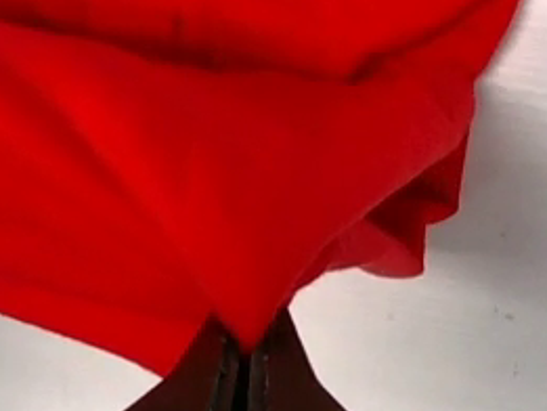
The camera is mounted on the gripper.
Prompt: Could you estimate how far the spot at pixel column 97, row 28 is from the camera (mm)? Roughly is fine.
Response: 314

Prompt: the spot at pixel column 42, row 177 or the spot at pixel column 487, row 263 nearer to camera
Response: spot at pixel column 42, row 177

Prompt: Camera distance of the spot at pixel column 288, row 1 (mm)? Roughly is fine.
Response: 282

Prompt: Find the distance between the spot at pixel column 411, row 365 and the camera. [mm] Roughly is fine.
Response: 315

